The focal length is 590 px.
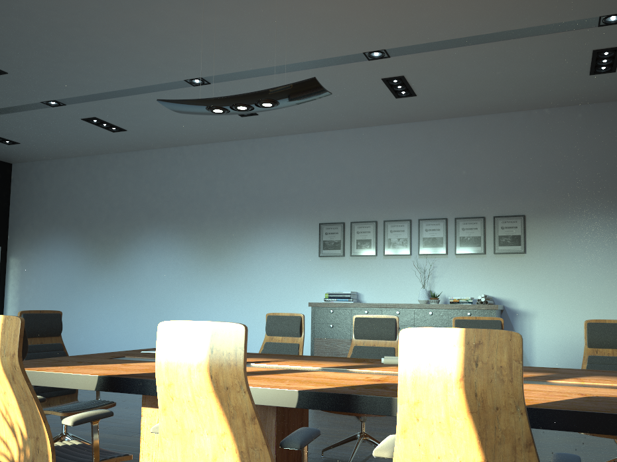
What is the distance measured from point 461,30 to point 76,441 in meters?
4.58

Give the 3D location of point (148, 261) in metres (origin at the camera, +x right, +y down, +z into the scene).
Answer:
(-2.57, 0.50, 9.53)

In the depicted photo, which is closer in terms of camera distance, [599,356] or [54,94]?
[599,356]

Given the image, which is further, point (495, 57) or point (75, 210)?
point (75, 210)

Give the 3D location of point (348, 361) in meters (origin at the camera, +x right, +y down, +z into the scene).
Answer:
(0.29, 0.93, 4.13)

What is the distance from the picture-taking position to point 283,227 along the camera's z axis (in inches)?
341

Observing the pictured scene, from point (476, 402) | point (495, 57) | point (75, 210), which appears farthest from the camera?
point (75, 210)

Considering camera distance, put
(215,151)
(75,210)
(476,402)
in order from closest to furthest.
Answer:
(476,402), (215,151), (75,210)

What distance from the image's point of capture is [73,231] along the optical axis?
33.6 feet

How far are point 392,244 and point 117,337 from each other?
4.81 metres

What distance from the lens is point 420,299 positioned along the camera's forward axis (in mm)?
7480

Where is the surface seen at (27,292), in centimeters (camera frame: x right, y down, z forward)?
(-498, 110, 1047)

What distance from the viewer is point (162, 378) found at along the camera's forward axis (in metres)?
2.29

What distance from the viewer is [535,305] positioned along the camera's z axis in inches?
282

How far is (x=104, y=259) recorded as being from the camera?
32.5ft

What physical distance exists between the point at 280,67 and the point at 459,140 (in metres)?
2.77

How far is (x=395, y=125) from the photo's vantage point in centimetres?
818

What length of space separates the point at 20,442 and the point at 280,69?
4683 mm

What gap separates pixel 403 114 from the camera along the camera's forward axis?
7.77 meters

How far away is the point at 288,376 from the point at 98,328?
24.3 ft

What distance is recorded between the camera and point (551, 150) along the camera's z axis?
7.33 m

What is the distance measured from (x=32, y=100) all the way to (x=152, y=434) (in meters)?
5.42
